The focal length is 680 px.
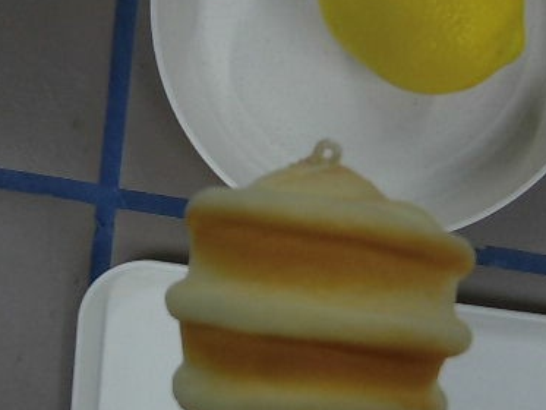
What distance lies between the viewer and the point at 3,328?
34.2 cm

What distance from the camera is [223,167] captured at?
0.307 metres

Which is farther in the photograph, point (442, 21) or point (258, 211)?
point (442, 21)

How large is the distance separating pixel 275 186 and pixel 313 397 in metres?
0.041

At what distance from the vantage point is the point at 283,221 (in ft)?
0.412

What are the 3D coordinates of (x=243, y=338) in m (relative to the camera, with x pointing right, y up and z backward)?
(-0.005, -0.025, -0.126)

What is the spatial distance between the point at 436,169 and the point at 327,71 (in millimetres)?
69

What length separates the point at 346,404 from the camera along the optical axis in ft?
0.409

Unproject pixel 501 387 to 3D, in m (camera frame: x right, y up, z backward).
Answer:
(0.116, -0.092, -0.342)

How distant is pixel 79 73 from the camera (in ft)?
1.070

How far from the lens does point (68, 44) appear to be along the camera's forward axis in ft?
1.065

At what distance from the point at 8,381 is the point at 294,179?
27.0cm

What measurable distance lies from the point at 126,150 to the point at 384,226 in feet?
0.738

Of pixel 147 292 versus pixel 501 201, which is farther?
pixel 147 292

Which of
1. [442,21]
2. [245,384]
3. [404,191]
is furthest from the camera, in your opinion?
[404,191]

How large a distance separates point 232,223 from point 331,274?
0.82 inches

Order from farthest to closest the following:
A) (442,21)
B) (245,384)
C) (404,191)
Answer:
(404,191)
(442,21)
(245,384)

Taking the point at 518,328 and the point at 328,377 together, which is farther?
the point at 518,328

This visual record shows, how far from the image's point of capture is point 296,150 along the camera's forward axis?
1.068ft

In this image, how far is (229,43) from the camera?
1.048 feet

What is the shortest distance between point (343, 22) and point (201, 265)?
174 mm

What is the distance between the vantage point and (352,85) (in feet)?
1.057

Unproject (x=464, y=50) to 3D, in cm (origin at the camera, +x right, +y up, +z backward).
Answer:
(7.2, 5.8, -26.3)
